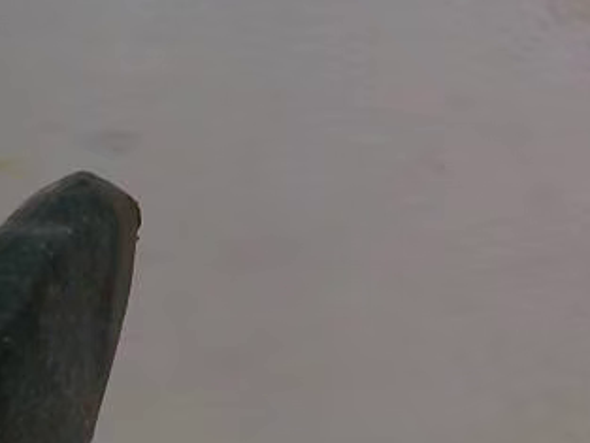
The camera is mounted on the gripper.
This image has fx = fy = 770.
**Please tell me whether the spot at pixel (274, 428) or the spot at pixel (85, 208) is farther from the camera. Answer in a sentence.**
Out of the spot at pixel (274, 428) and the spot at pixel (85, 208), the one further from the camera is the spot at pixel (274, 428).

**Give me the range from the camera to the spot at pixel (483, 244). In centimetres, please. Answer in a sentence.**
The depth at the spot at pixel (483, 244) is 41.6 cm.

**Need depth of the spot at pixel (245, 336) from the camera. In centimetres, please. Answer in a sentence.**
In this image, the depth of the spot at pixel (245, 336) is roughly 48.2 cm.

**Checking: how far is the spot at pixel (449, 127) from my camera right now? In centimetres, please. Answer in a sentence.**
From the lens, the spot at pixel (449, 127) is about 37.8 cm away.

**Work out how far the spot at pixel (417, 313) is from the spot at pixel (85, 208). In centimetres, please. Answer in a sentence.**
Taking depth into account, the spot at pixel (417, 313) and the spot at pixel (85, 208) are 37.9 cm apart.

